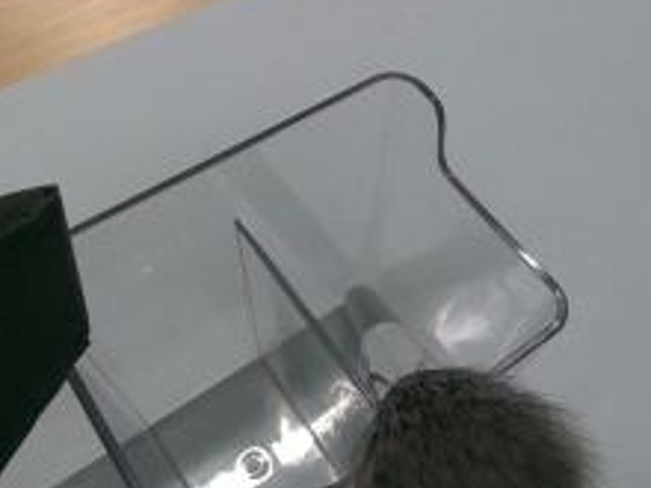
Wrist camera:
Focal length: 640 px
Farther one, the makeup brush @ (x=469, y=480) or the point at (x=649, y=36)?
the point at (x=649, y=36)

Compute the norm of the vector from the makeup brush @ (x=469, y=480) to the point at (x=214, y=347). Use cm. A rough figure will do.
approximately 13 centimetres

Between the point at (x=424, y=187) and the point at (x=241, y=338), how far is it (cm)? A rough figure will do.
approximately 8 centimetres

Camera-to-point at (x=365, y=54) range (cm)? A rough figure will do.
approximately 28 centimetres

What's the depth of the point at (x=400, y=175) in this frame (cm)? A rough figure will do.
approximately 15 centimetres

